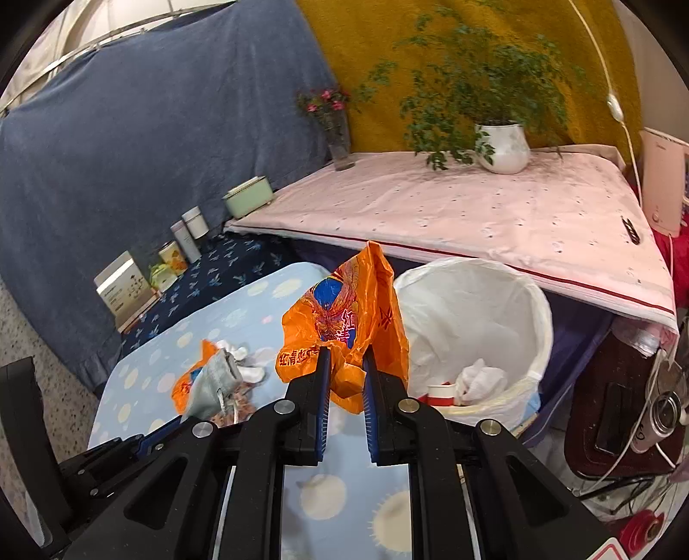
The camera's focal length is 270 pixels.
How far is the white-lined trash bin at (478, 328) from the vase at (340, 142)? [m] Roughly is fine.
1.03
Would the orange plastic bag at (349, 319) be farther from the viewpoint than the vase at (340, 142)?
no
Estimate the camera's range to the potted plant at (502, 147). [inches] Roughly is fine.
20
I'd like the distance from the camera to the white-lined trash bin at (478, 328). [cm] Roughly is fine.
42
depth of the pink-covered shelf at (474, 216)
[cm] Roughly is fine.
44
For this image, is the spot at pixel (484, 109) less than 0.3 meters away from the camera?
no
